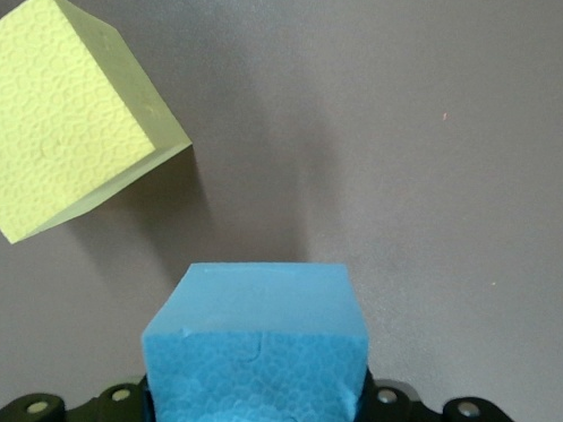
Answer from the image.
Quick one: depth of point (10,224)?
That's 5.9 in.

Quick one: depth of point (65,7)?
That's 5.6 in.

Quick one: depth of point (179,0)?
That's 7.7 in.

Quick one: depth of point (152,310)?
That's 8.7 in.

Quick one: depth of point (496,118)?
That's 8.1 in.

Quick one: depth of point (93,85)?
That's 5.6 in.

